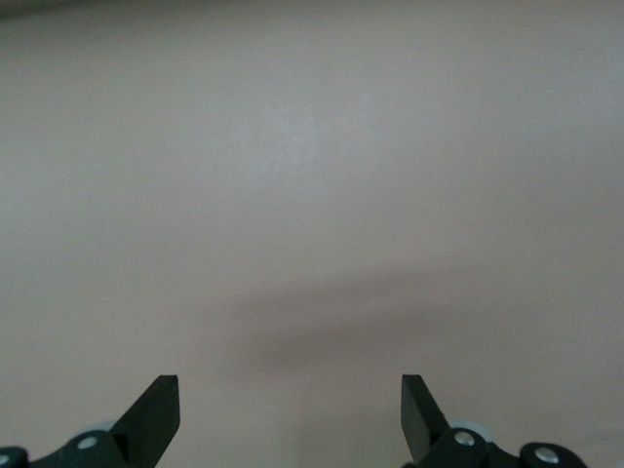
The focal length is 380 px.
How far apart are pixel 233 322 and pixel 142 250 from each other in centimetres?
19.8

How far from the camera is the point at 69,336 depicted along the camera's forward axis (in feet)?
2.180

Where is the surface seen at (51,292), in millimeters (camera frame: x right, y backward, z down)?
(-461, -655, 96)

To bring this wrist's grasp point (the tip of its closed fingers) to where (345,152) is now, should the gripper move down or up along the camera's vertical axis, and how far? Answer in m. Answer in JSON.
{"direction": "up", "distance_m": 0.203}

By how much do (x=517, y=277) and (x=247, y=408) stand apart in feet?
1.729

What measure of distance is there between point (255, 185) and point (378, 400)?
17.12 inches

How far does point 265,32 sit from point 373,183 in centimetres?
29.7

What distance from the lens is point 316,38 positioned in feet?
1.962

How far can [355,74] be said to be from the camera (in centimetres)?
60.5

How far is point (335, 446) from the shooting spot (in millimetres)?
685

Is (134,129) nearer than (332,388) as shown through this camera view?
Yes

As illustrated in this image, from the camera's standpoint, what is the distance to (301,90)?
608 mm

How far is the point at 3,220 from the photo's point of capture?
0.639m

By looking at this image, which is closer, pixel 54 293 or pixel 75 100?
pixel 75 100

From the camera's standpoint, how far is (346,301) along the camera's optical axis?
2.137 feet

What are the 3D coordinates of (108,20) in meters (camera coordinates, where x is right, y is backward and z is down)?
(-0.329, -0.597, -0.346)

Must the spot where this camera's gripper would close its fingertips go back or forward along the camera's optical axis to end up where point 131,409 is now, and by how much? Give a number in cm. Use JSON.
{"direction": "back", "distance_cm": 3.3}

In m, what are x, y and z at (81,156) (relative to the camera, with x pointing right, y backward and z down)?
(-0.390, -0.625, -0.136)

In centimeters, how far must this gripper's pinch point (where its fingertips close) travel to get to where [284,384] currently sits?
54.6

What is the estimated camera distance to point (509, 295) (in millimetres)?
648

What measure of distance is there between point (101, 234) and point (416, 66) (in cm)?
59.3

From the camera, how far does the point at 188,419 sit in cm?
68.1

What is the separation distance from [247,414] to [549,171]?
67.0 centimetres

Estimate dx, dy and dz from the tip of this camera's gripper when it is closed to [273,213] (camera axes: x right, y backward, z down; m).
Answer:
(-0.059, -0.470, -0.104)
